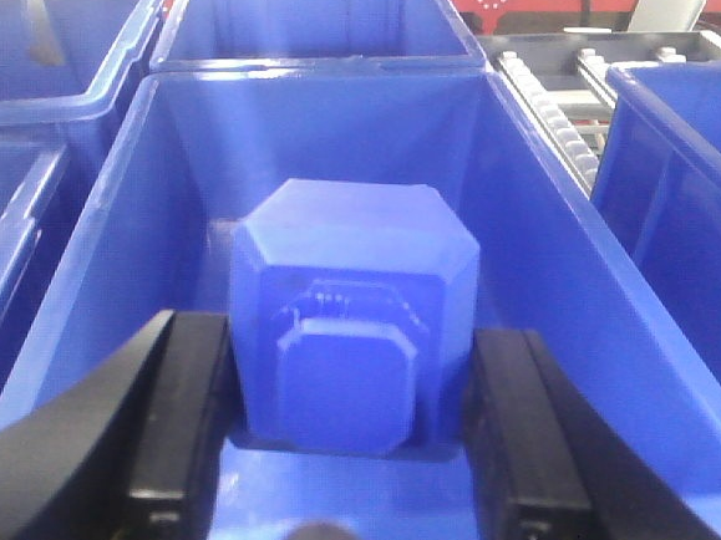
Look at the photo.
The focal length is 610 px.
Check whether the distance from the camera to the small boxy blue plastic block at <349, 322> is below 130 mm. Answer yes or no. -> yes
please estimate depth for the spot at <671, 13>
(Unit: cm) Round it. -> Estimated at 213 cm.
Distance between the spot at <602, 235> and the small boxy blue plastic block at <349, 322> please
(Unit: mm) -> About 349 mm.
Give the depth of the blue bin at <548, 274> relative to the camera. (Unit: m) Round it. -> Depth: 0.46 m.
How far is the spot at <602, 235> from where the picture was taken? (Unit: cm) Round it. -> 41 cm.
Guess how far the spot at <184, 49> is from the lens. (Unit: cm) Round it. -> Looks like 70 cm.
